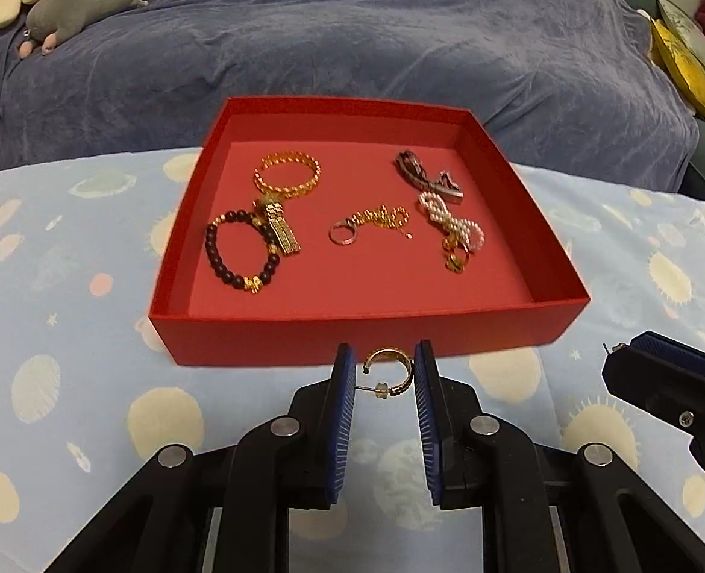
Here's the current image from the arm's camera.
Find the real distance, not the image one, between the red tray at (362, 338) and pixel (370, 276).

7.4 centimeters.

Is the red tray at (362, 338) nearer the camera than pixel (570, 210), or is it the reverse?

The red tray at (362, 338).

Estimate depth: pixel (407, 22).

72.4 centimeters.

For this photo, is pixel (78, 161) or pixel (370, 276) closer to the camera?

Pixel (370, 276).

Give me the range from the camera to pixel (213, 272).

23.8 centimeters.

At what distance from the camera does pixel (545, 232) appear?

23.2 centimeters.

